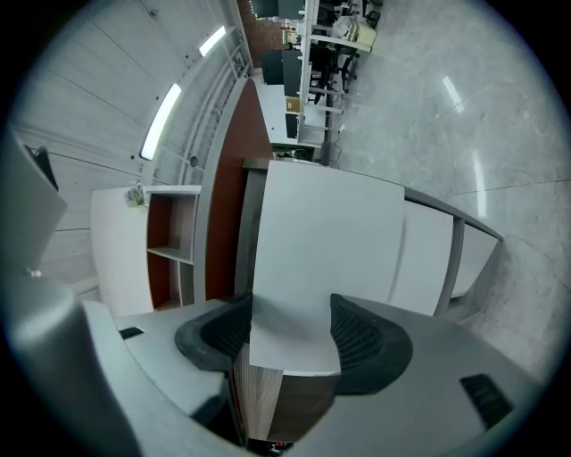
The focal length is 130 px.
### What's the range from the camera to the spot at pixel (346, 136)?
Its depth is about 166.2 cm.

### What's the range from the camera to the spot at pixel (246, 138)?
Its depth is about 12.0 cm.

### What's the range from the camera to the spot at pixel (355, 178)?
Its depth is about 9.4 cm.

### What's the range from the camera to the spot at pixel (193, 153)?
Its depth is about 211.1 cm.

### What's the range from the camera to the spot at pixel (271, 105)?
Its depth is about 290.0 cm.

